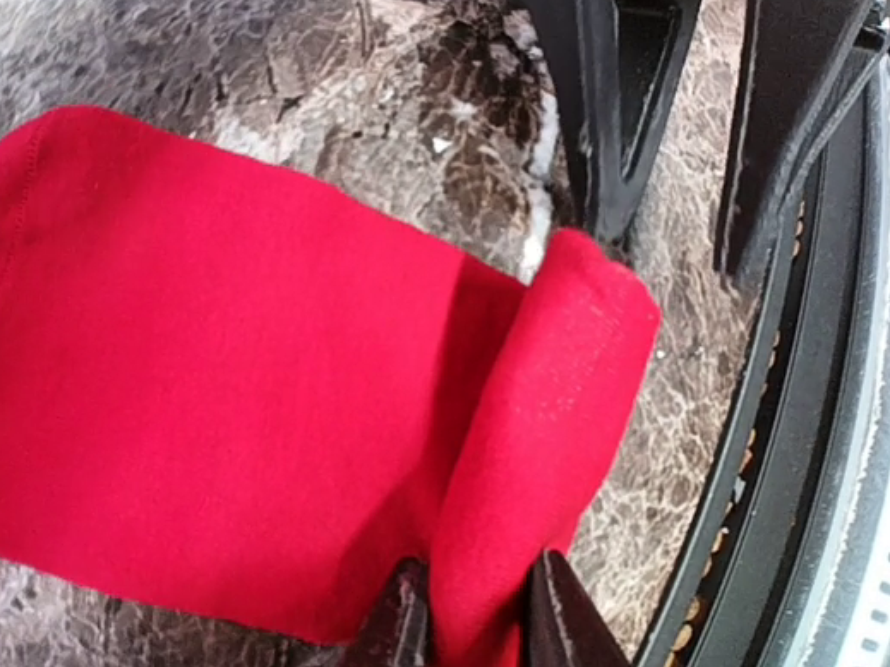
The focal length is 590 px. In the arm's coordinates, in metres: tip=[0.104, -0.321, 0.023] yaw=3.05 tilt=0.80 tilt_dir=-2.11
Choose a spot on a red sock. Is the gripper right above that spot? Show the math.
Red sock: pixel (228, 391)
Where the gripper would land: (480, 571)
Gap right in the image: about -0.042 m
Gap up in the image: about 0.030 m
Image right, in the arm's axes = (cos(yaw), sin(yaw)) = (cos(3.05), sin(3.05)) = (-0.996, 0.091)
Image up, in the arm's axes = (-sin(yaw), cos(yaw)) = (-0.091, -0.996)
Move = gap right * image right + gap up * image up = -0.042 * (-0.996, 0.091) + 0.030 * (-0.091, -0.996) = (0.039, -0.034) m
New position = tip + move = (0.104, -0.321) + (0.039, -0.034) = (0.143, -0.355) m
Distance to move = sqrt(0.039^2 + (-0.034)^2) = 0.052 m
Lined up (within 0.02 m)? 0.052 >= 0.02, so no
